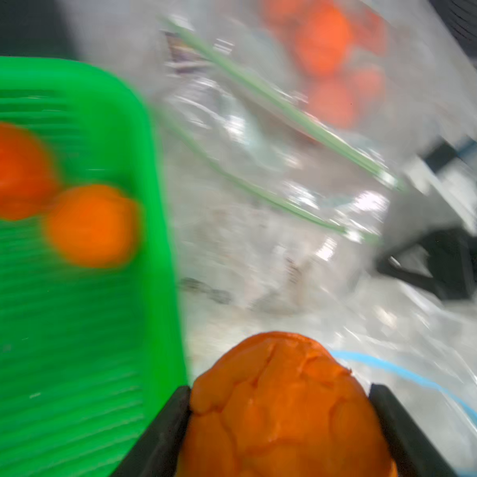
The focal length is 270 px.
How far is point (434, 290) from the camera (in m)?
0.274
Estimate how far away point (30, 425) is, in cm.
21.5
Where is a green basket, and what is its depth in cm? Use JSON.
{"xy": [42, 358], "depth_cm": 23.0}
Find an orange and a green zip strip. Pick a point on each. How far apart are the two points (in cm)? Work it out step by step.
Orange: at (284, 416), depth ~ 6.5 cm
Green zip strip: at (291, 209), depth ~ 33.1 cm
Difference in the image plane ~ 7.7 cm
Depth difference = 33.1 - 6.5 = 26.6 cm
Total distance = sqrt(difference in the image plane**2 + depth difference**2) = sqrt(7.7**2 + 26.6**2) = 27.7 cm
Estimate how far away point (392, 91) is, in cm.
44.5
